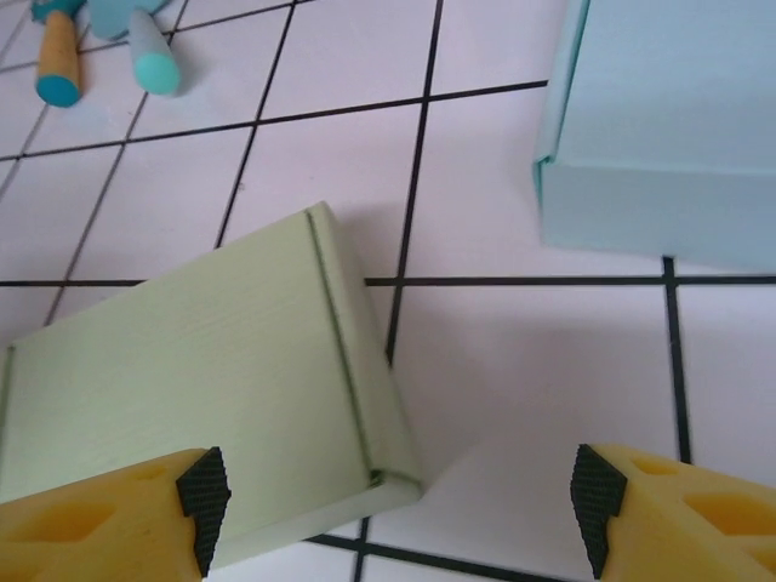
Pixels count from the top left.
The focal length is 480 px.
Input: how far do my fingers have to go to hit the blue box near <668, 121>, each way
Use inches. No need to be exact.
Output: right 3 inches, up 2 inches, forward 3 inches
Input: Is my end effector aligned on the green paper box near <207, 363> inside 2 inches?
Output: no
Input: How far past the fingertips, in the pointing direction, is the green paper box near <207, 363>, in inches? No need to be exact.
Output: 3 inches
